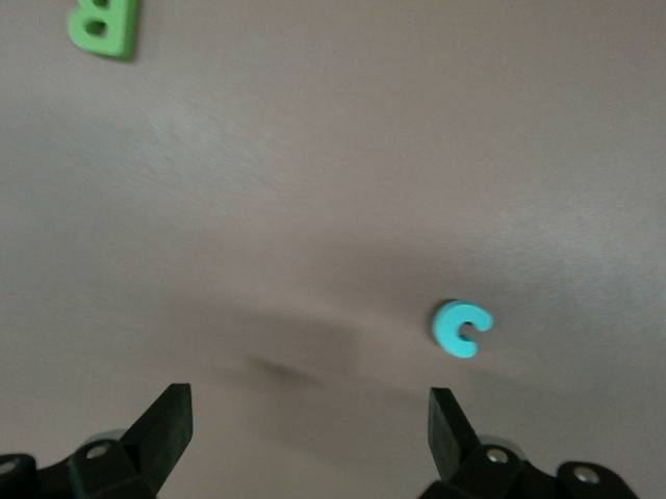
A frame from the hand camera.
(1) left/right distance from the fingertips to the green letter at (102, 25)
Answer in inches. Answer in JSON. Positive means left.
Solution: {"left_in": 3.7}
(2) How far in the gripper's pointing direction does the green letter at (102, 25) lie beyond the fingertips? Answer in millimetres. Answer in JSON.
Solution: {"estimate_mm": 28}
